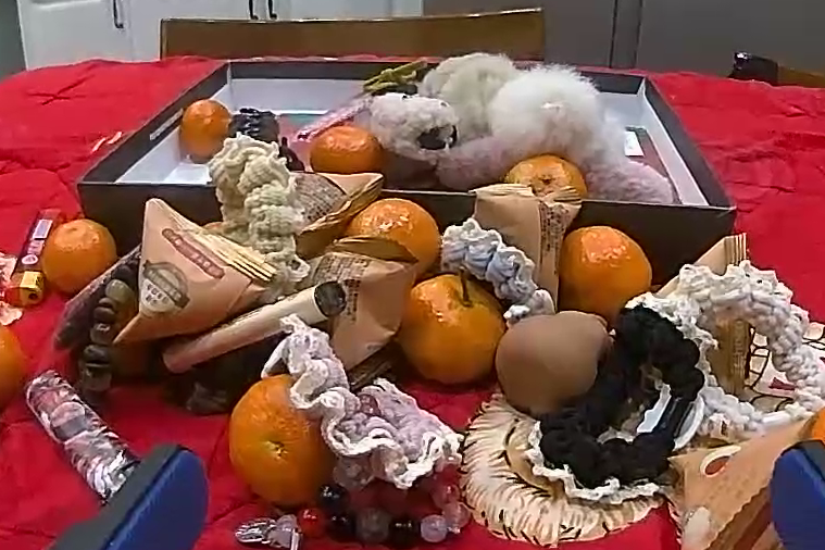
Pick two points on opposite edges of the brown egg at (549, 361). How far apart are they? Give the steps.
Actual size: about 4.3 cm
Edge pixels: (497, 381), (612, 338)
Apparent size = sqrt((612 - 497)^2 + (381 - 338)^2) = 123 px
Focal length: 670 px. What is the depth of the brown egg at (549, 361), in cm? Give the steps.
Distance from the camera = focal length * actual size / apparent size = 670 * 4.3 / 123 = 23.4 cm
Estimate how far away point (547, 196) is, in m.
0.266
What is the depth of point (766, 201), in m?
0.382
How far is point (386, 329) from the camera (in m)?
0.221
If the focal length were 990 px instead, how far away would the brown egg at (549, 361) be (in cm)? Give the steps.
Distance from the camera = focal length * actual size / apparent size = 990 * 4.3 / 123 = 34.6 cm
